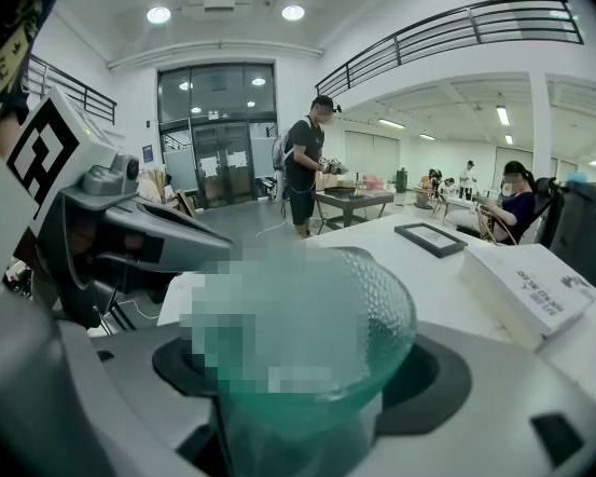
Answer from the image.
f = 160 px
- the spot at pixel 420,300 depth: 19 centimetres
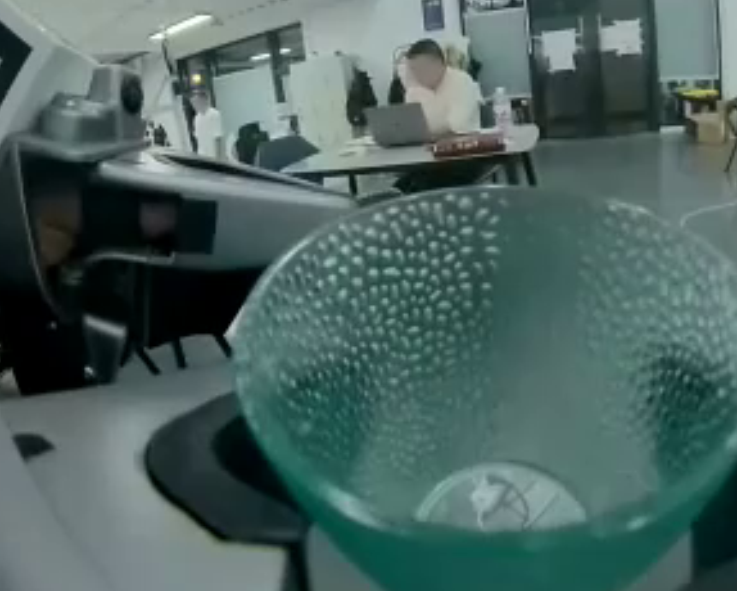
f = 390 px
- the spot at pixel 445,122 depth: 182 centimetres
